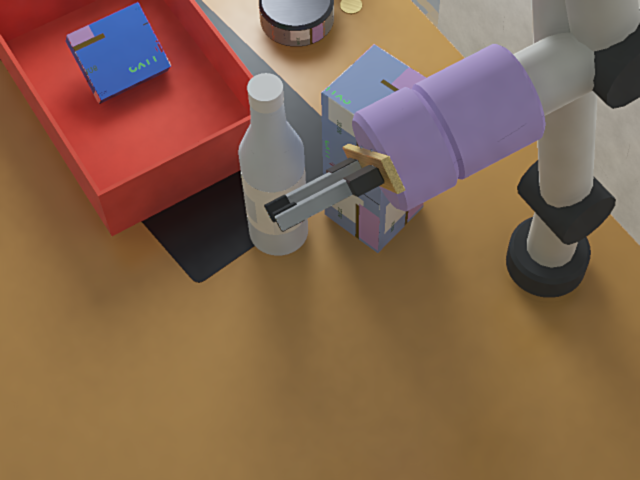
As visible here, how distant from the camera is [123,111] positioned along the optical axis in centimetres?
123.8

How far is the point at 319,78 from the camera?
49.66 inches

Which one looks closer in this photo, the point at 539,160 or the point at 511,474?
the point at 539,160

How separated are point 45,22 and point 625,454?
2.585 feet

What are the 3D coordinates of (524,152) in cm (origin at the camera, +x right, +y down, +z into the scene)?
(21.7, -9.3, 120.5)

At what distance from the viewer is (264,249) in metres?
1.140

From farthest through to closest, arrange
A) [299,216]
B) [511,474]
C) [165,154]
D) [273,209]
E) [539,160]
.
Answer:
[165,154], [511,474], [539,160], [273,209], [299,216]

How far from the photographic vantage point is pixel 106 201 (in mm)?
1109

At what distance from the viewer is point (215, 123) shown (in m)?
1.227

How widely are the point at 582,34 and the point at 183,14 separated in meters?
0.638

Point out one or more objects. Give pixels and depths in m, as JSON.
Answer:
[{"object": "box", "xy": [118, 53], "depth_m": 1.226}, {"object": "coin", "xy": [351, 6], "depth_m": 1.313}]

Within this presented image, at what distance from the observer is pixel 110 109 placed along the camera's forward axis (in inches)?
48.80

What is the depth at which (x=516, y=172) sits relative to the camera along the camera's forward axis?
119.2 centimetres

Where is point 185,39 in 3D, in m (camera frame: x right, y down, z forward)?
(-0.152, -0.227, 1.289)

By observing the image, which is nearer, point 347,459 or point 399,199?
point 399,199

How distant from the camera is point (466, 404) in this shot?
1.058m

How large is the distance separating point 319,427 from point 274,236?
0.192 meters

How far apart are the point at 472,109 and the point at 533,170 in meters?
0.304
